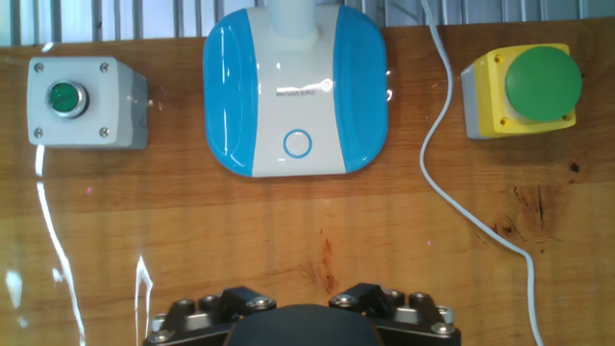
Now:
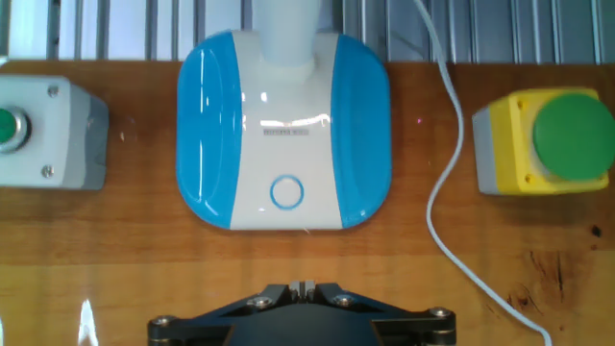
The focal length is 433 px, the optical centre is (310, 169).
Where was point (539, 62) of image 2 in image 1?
[524, 20]
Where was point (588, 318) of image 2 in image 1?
[566, 244]
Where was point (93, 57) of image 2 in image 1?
[131, 37]
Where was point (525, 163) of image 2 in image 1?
[500, 109]
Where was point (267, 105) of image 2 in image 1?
[279, 72]
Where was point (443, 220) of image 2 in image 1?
[435, 163]
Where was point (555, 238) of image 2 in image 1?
[536, 176]
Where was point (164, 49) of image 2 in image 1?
[190, 28]
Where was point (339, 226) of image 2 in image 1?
[343, 171]
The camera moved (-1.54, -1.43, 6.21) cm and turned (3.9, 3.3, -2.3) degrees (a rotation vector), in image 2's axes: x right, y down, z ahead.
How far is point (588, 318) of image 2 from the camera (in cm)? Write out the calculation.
Match in image 1: (566, 244)
Lens distortion: small
With the camera's turn undone = (566, 244) rotated by (-3.9, -3.3, 2.3) degrees = (533, 282)
Parallax in x = 533 − 588 = -55 px
Pixels from centre = 533 − 310 = 223 px
Depth = (focal length × move right − pixels from centre × move ahead) / parallax = (433 × (-1.54) − 223 × 6.21) / (-55) = (-666.82 − 1384.83) / (-55) = -2051.65 / (-55) = 37.3 cm
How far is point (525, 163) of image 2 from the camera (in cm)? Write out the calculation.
Match in image 1: (500, 109)
Lens distortion: small
With the camera's turn undone = (500, 109) rotated by (-3.9, -3.3, 2.3) degrees = (471, 147)
Parallax in x = 471 − 525 = -54 px
Pixels from centre = 471 − 310 = 161 px
Depth = (focal length × move right − pixels from centre × move ahead) / parallax = (433 × (-1.54) − 161 × 6.21) / (-54) = (-666.82 − 999.81) / (-54) = -1666.63 / (-54) = 30.9 cm
